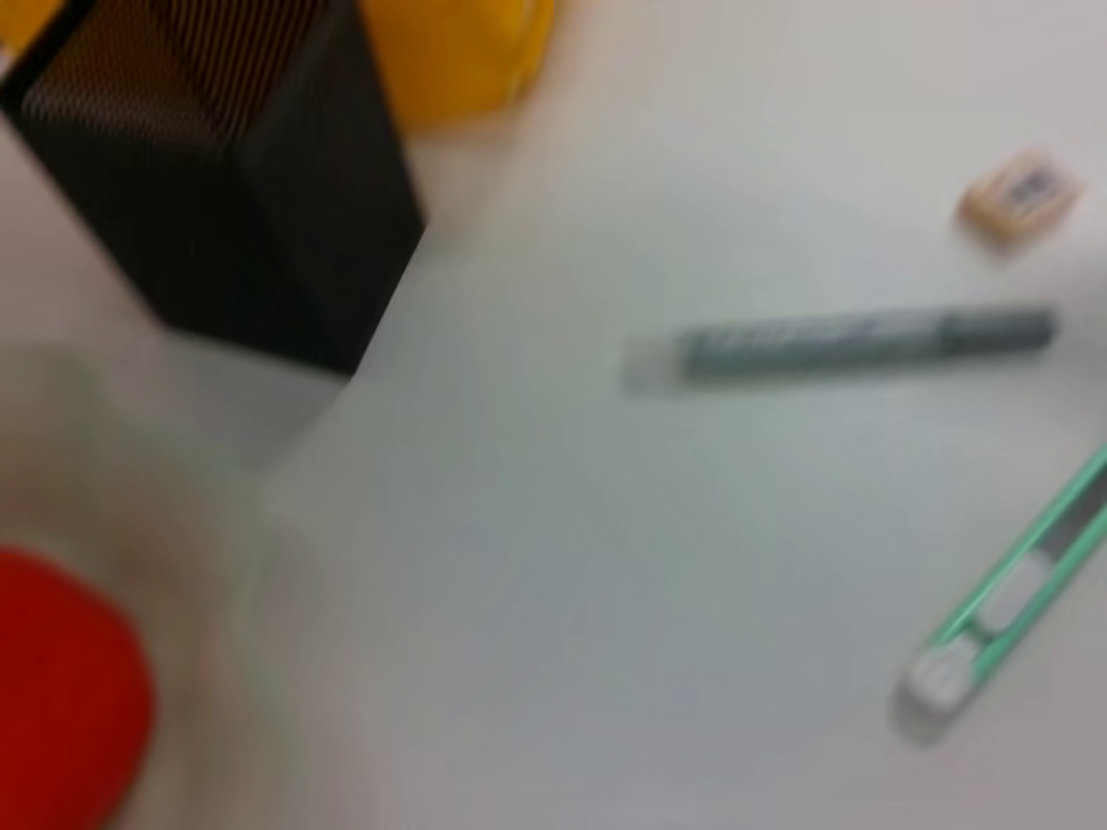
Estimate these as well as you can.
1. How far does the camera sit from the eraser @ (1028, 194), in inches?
Relative to the camera, the eraser @ (1028, 194) sits at a depth of 13.5 in.
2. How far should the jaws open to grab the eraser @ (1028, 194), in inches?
Measured across, the eraser @ (1028, 194) comes to 1.3 in.
